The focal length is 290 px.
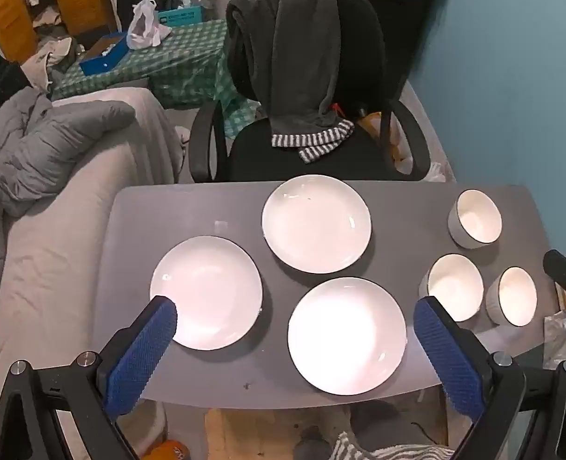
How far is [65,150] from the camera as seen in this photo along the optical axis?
0.732 metres

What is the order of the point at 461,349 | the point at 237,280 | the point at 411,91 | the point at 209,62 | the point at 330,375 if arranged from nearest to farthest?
the point at 461,349, the point at 330,375, the point at 237,280, the point at 411,91, the point at 209,62

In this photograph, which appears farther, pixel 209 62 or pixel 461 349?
pixel 209 62

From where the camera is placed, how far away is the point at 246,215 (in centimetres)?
49.2

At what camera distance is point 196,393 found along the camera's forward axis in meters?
0.368

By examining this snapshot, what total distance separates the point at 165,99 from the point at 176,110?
4.37 inches

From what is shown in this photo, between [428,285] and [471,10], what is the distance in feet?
2.745

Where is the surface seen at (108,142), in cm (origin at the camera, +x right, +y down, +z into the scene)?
(-63.8, -30.7, 86.2)

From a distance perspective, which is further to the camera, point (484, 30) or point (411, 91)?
point (411, 91)

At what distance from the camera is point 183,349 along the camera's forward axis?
39.6 cm

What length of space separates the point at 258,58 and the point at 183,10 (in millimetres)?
1284

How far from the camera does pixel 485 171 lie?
671mm

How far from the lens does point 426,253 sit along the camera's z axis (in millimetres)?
466

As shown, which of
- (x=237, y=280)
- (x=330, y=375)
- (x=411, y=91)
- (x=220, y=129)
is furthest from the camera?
(x=411, y=91)

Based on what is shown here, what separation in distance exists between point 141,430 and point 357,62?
136.0 cm

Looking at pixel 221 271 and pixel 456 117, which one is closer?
pixel 221 271

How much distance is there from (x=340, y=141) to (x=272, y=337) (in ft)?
2.057

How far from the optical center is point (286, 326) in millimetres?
416

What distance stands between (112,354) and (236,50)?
2.500 feet

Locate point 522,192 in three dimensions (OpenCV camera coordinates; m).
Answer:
(0.597, -0.086, 0.523)

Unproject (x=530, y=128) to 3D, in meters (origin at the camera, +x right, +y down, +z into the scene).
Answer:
(0.592, -0.236, 0.456)

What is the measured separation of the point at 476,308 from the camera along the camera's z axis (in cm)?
36.2

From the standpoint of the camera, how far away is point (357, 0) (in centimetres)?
53.5
